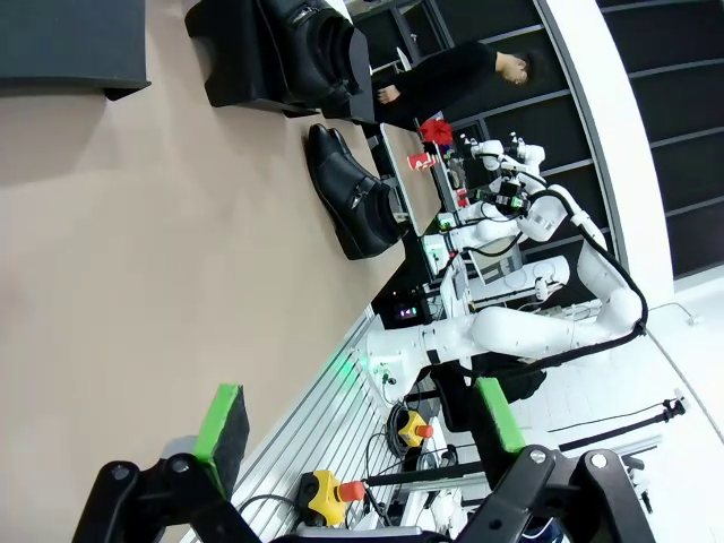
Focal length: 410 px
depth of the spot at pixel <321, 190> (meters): 0.73
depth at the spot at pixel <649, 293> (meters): 3.97
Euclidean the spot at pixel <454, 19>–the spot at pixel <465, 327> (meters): 4.47
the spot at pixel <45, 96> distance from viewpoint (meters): 0.25
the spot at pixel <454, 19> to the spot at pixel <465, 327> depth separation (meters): 3.07
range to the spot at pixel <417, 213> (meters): 2.17
